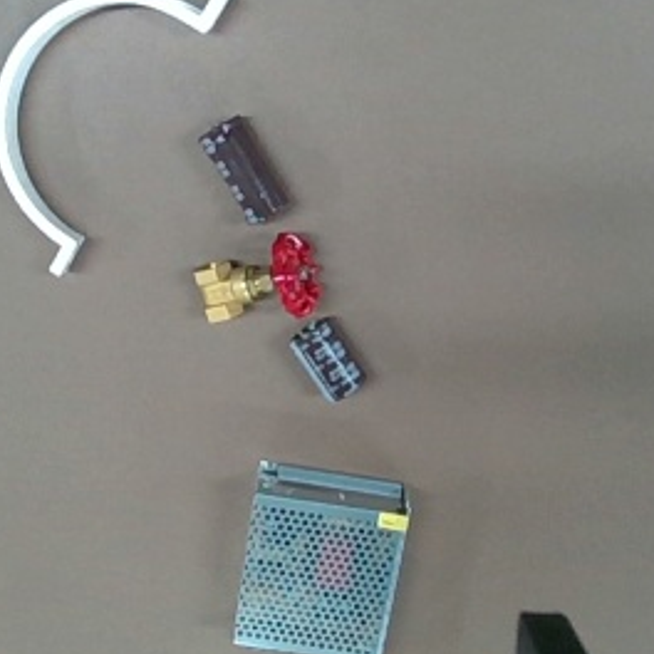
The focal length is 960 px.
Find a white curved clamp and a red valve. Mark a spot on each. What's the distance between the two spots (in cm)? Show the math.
White curved clamp: pixel (13, 80), depth ≈ 57.0 cm
Red valve: pixel (298, 286), depth ≈ 56.9 cm
Difference across the image ≈ 20.9 cm
Depth difference = 57.0 - 56.9 = 0.1 cm
Total distance = √(difference across the image² + depth difference²) = √(20.9² + 0.1²) = 20.9 cm
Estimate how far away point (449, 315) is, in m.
0.61
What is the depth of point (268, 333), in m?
0.62
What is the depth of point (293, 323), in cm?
61.9
